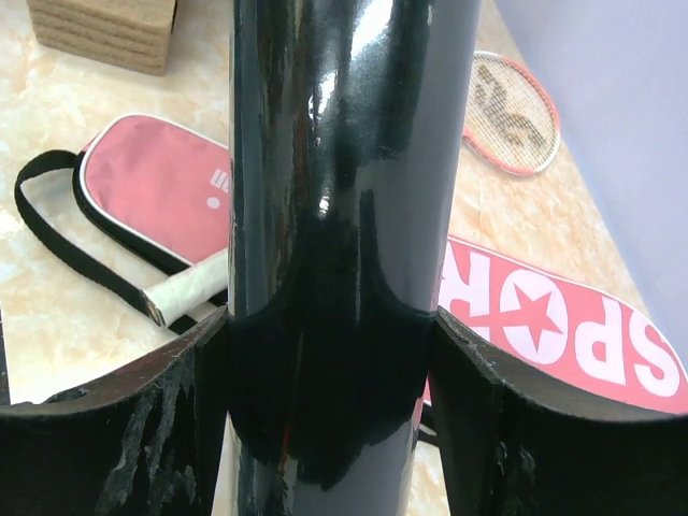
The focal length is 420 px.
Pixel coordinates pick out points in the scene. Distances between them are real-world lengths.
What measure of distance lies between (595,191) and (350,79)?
0.662 meters

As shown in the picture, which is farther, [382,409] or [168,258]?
[168,258]

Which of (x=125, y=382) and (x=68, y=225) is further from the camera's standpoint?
(x=68, y=225)

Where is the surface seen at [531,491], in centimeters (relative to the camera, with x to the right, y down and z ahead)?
(3.1, 3.8, 6.8)

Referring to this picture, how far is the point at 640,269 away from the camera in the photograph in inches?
23.33

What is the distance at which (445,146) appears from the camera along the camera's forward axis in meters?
0.105

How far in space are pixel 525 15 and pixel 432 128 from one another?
29.39 inches

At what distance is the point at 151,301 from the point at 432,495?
272mm

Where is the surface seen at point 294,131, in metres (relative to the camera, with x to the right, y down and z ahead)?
(-0.011, -0.029, 0.093)

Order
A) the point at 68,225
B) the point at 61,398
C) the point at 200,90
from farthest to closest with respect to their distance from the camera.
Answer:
the point at 200,90 → the point at 68,225 → the point at 61,398

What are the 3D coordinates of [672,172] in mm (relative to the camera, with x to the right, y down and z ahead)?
(431, -117, 546)

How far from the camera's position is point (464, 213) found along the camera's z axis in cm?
48.8

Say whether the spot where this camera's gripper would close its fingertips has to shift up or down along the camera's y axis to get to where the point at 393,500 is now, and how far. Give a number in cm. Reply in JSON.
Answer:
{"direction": "down", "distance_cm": 5.2}

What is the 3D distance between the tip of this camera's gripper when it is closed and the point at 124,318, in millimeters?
213

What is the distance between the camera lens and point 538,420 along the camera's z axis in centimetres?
6.6

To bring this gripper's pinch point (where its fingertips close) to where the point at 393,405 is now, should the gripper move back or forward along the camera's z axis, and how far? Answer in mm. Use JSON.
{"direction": "back", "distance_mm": 34}

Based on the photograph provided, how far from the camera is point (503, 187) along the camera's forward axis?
53.7 centimetres

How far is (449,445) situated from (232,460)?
0.066m

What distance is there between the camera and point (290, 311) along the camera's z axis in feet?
0.339

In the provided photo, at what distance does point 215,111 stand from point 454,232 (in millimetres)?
277

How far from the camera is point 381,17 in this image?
87 millimetres

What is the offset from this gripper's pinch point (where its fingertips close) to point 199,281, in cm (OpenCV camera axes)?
(-9.8, -0.6, 14.8)

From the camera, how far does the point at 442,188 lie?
108 mm

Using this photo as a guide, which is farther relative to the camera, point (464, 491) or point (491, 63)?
point (491, 63)

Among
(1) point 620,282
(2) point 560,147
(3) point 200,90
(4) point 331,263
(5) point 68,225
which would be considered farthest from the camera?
(2) point 560,147

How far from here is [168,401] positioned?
0.271 feet

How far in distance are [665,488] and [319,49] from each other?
90 mm
